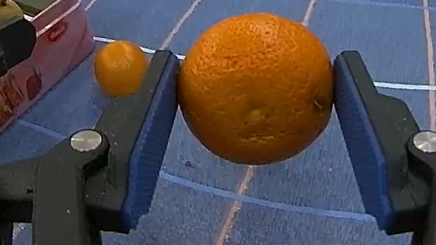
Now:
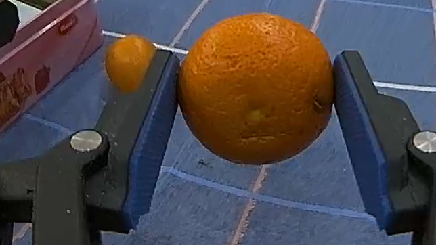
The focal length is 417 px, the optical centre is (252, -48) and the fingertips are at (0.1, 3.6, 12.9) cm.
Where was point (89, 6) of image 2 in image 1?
[79, 12]
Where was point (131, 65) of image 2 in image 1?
[119, 70]
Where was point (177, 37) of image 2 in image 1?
[166, 41]
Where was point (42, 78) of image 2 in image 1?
[34, 84]
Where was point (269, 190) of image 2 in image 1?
[254, 191]
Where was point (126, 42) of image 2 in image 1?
[114, 48]
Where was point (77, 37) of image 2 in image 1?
[67, 43]
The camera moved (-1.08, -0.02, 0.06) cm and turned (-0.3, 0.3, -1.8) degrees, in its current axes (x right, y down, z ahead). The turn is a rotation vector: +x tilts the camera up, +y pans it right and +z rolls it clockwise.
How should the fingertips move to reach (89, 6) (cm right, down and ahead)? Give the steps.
Same point in image 1: (79, 12)
Lens distortion: too large to triangulate
Estimated depth ≈ 25.8 cm
Right of the camera ≈ -10.7 cm
Down from the camera ≈ 3.5 cm
Offset = (right, down, depth) − fingertips = (-10.7, 3.5, 25.8) − (0.1, 3.6, 12.9) = (-10.8, -0.1, 12.9) cm
Would the fingertips close on that exact spot? no
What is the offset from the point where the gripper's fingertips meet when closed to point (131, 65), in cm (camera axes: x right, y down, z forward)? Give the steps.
Same point in image 1: (119, 70)
Lens distortion: too large to triangulate
Estimated depth ≈ 22.0 cm
Right of the camera ≈ -6.8 cm
Down from the camera ≈ 6.3 cm
Offset = (right, down, depth) − fingertips = (-6.8, 6.3, 22.0) − (0.1, 3.6, 12.9) = (-6.9, 2.7, 9.1) cm
Would the fingertips close on that exact spot? no
